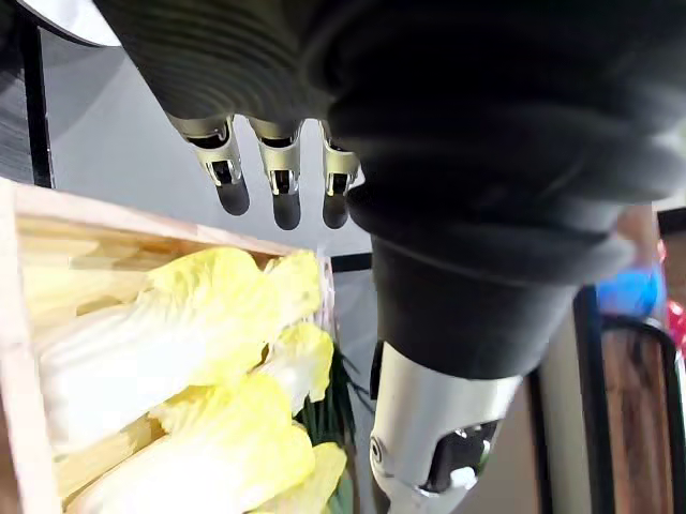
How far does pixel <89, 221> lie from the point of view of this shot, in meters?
0.185 m.
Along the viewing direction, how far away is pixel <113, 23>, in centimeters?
7.2 cm.
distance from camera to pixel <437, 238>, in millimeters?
53 mm.
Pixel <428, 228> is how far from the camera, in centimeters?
5.4 cm.
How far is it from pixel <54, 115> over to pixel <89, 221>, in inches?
37.7 in.
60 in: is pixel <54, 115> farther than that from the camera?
No.
